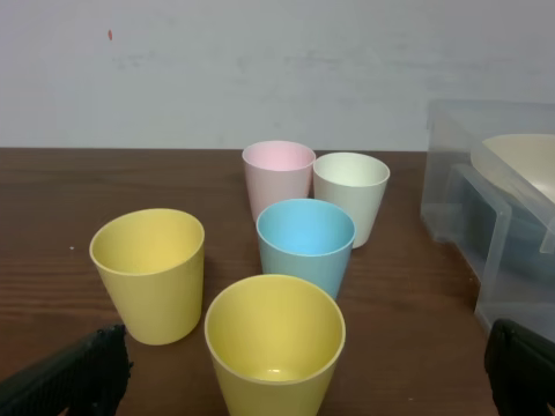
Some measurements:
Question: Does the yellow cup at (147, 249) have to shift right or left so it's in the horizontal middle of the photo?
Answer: right

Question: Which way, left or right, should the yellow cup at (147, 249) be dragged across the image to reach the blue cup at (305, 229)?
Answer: right

